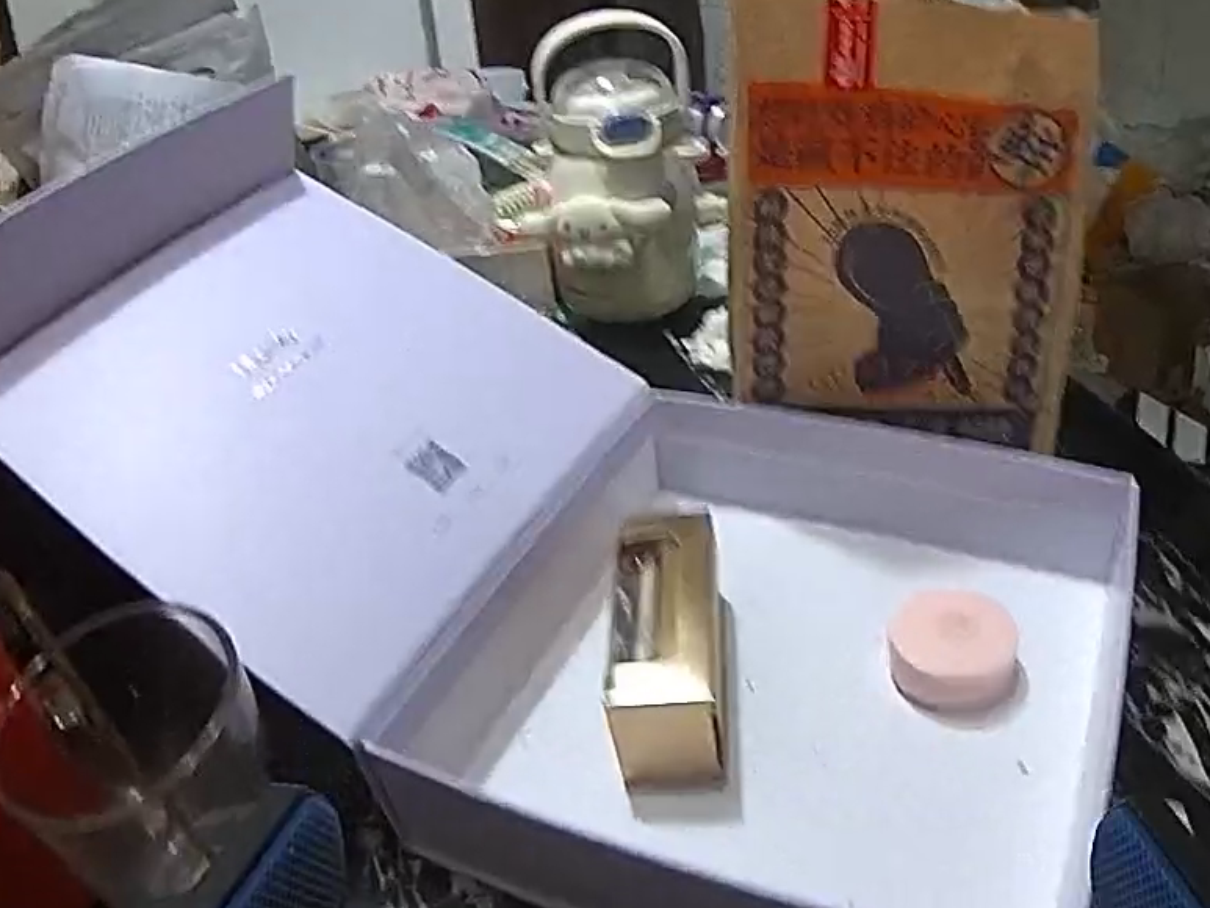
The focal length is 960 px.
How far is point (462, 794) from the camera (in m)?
0.271
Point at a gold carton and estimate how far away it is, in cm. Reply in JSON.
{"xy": [670, 675], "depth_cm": 31.3}
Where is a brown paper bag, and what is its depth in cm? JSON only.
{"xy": [902, 202], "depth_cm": 37.5}
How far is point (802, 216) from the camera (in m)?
0.381
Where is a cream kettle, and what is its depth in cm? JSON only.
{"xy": [620, 202], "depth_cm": 54.0}
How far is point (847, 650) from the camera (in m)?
0.379
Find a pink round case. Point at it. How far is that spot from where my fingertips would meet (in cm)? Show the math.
Where the fingertips would meet: at (707, 774), depth ≈ 13.1 cm
Pink round case: at (952, 648), depth ≈ 34.7 cm
Forward = object depth − fingertip depth = 34.7 − 13.1 = 21.6 cm
Right of the fingertips ≈ 9.1 cm
Down from the fingertips ≈ 1.2 cm
Straight-line distance = √(forward² + right² + down²) = √(21.6² + 9.1² + 1.2²) = 23.5 cm
